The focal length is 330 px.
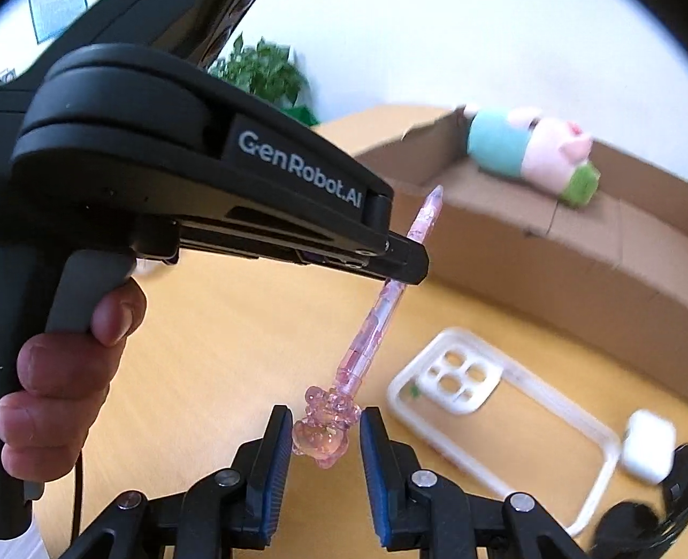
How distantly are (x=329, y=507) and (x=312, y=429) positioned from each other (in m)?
0.068

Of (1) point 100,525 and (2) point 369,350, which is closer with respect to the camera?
(1) point 100,525

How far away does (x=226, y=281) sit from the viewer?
326 mm

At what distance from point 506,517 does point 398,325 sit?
0.627 ft

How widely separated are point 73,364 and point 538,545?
0.121m

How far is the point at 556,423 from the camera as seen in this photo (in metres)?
0.162

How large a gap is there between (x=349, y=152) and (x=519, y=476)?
1.855 feet

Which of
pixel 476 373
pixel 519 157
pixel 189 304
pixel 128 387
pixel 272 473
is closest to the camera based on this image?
pixel 272 473

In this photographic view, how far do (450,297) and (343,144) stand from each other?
1.572ft

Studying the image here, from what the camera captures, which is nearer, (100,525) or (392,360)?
(100,525)

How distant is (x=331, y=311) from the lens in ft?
0.879

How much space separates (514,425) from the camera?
16.8 cm

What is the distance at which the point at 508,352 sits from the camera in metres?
0.210

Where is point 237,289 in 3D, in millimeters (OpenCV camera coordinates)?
(-104, 8, 311)

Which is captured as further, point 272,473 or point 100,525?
point 272,473

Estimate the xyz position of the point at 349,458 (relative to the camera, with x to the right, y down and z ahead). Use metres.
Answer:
(0.004, 0.103, 0.170)

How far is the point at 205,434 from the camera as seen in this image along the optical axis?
7.56 inches

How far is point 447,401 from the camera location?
0.190 meters

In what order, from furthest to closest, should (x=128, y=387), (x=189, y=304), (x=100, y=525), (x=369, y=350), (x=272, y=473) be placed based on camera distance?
(x=189, y=304) → (x=128, y=387) → (x=369, y=350) → (x=272, y=473) → (x=100, y=525)

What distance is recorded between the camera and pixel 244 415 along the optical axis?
7.95 inches

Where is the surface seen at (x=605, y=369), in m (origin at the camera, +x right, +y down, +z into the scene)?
(0.198, 0.057, 0.181)

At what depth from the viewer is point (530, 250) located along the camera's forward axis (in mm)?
189

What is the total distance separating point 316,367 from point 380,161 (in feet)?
0.736
